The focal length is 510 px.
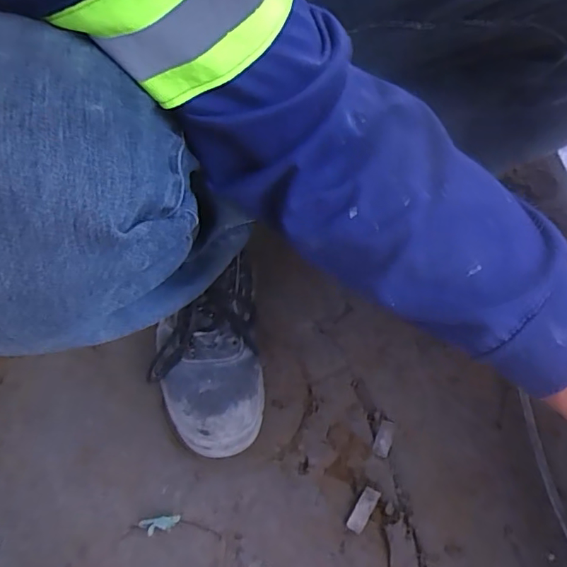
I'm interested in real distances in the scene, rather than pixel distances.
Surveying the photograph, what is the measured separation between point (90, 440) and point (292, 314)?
270mm

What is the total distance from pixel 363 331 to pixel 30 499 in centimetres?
41.0

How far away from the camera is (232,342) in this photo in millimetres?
538

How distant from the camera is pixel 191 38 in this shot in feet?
0.65

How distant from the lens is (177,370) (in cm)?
53.9

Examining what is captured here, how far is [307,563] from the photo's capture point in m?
0.51

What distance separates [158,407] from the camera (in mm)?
579

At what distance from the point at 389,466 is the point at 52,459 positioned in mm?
360

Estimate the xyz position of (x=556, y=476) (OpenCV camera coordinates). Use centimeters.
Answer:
(29.3, 20.7, 54.5)

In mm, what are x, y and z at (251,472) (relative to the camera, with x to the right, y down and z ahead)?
(-35, 205, 551)

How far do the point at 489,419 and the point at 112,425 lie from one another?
0.43 meters

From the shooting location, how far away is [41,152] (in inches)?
6.08

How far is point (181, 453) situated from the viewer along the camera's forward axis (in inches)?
21.94

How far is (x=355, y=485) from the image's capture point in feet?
1.77

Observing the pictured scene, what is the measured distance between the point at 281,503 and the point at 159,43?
18.66 inches

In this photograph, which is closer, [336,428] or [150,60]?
[150,60]

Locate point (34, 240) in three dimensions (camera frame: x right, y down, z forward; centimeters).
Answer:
(-7.9, -1.4, 16.0)

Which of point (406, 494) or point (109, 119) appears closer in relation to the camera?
point (109, 119)

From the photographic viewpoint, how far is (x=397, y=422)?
569 millimetres

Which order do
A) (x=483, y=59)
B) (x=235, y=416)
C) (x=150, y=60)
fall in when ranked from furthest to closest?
(x=235, y=416), (x=483, y=59), (x=150, y=60)

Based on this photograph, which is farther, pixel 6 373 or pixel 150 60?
pixel 6 373

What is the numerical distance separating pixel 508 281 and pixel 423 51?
0.23 metres

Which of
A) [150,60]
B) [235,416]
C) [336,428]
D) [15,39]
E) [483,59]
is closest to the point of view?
[15,39]
